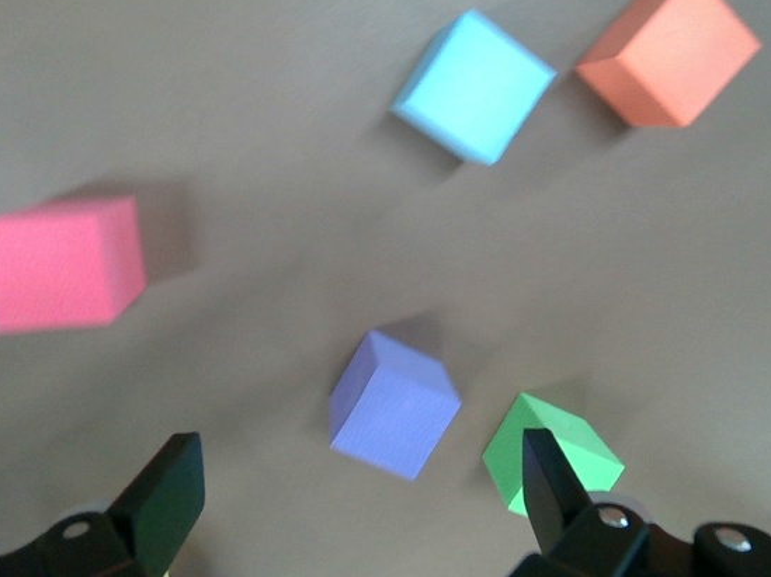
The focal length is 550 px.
1. If I drag the orange cube at pixel (669, 51) straight away from the red block at pixel (61, 266), which way does it move in the image, left or right? Return JSON.
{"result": "right"}
2. If the arm carries something sideways from the orange cube at pixel (669, 51) to the light blue block at pixel (475, 84), which direction does it move across the picture, right or left? Return JSON.
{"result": "left"}
3. Which side should I shove the green cube at pixel (507, 455) from, right or left, so it slides out of the frame across the closer side edge? Return JSON.
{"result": "left"}
4. Moving the green cube at pixel (507, 455) away from the photo's centre by pulling: which side is the puller on, right or left? Return JSON.
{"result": "right"}
5. Would lifting the red block at pixel (61, 266) straight up in the picture leave it on the right side of the image? Return JSON.
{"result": "no"}
